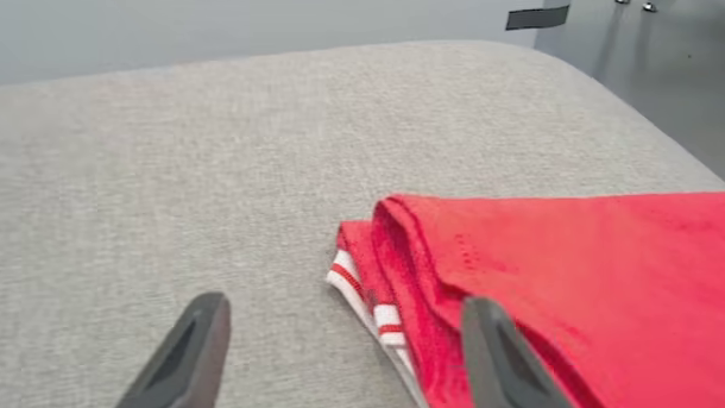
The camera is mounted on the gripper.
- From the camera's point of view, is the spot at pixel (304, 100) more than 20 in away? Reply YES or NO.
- NO
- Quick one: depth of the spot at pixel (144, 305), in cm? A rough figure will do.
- 20 cm
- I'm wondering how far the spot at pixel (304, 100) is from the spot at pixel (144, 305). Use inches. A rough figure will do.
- 7 in
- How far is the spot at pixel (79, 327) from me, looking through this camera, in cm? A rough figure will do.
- 19 cm
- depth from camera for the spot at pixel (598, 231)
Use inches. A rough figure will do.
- 8 in
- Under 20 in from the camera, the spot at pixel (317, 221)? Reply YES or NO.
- YES
